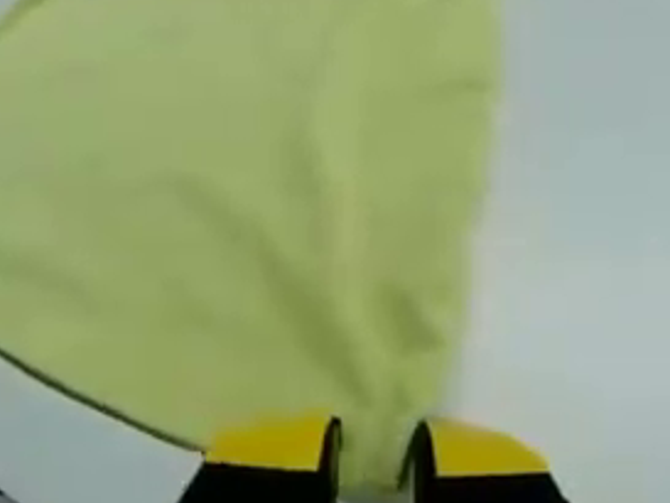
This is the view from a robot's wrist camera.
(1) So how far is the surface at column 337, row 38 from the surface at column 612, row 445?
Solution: 0.184 m
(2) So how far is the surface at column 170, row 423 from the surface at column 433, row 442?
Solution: 0.078 m
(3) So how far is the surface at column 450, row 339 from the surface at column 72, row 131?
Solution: 0.189 m
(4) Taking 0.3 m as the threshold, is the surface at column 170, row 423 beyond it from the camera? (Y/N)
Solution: N
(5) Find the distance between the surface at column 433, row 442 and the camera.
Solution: 0.101 m
